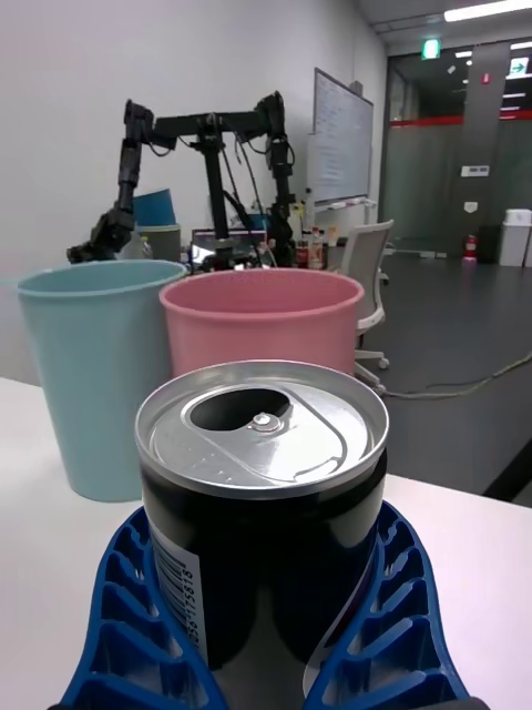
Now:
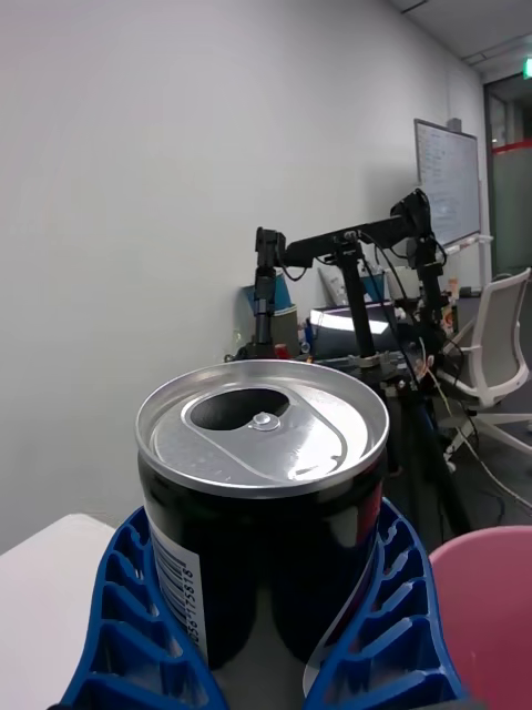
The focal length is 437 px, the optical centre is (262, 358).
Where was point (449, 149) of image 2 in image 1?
[346, 107]
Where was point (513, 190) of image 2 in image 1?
[402, 164]
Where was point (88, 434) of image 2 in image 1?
out of view
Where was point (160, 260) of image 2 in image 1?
[37, 151]
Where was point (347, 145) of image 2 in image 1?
[248, 80]
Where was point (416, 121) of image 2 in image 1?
[316, 70]
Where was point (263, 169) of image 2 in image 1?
[158, 81]
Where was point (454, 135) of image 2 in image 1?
[352, 95]
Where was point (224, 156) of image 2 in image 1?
[116, 57]
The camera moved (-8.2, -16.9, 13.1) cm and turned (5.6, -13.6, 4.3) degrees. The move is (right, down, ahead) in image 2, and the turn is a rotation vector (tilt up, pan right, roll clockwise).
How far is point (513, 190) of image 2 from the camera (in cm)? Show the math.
Same point in image 1: (402, 164)
Lens distortion: small
With the camera's turn undone = (402, 164) rotated by (-5.6, 13.6, -4.3) degrees = (504, 181)
Parallax in x = 504 − 513 = -9 px, too small to triangulate
Estimated depth ≈ 593.9 cm
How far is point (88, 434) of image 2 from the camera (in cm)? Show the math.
Same point in image 1: out of view, so can't triangulate
Estimated depth ≈ 143.5 cm
